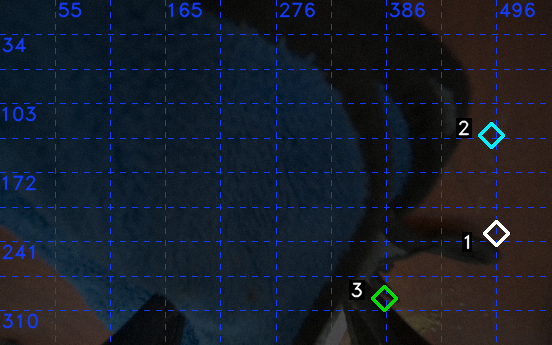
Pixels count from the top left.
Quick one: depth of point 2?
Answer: 6.8 cm
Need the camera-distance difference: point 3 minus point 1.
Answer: 2.3 cm
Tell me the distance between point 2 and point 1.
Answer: 5.1 cm
